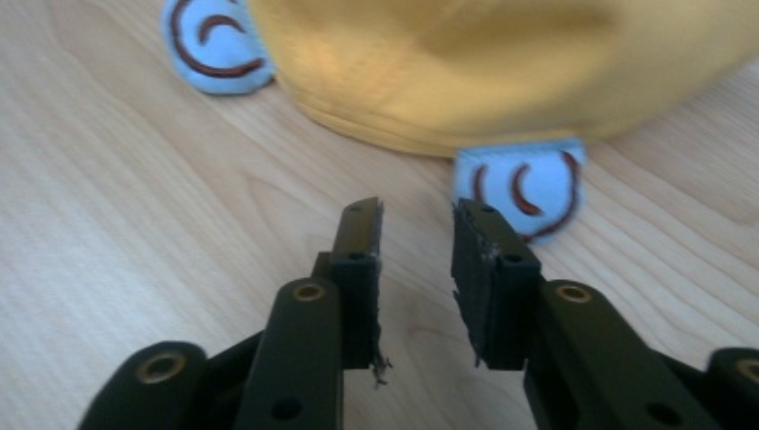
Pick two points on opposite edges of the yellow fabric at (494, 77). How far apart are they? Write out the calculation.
Physical size: about 14.3 cm
Edges: (278, 77), (715, 77)
Size in the image = 715 - 278 = 437 px
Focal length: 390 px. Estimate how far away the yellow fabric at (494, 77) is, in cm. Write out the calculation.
Distance from the camera = focal length * physical size / size in the image = 390 * 14.3 / 437 = 12.8 cm
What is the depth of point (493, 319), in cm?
7.6
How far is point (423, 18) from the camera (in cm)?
11.3
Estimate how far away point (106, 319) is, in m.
0.119
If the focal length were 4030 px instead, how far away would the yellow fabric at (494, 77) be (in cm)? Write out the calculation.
Distance from the camera = focal length * physical size / size in the image = 4030 * 14.3 / 437 = 131.9 cm
